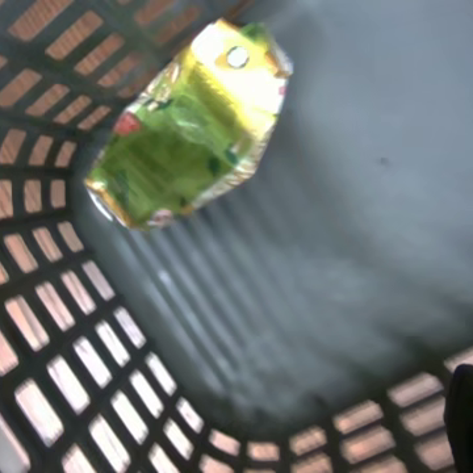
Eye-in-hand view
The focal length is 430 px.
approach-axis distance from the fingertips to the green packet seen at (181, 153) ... 16.1 cm
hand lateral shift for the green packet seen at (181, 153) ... left by 1.8 cm
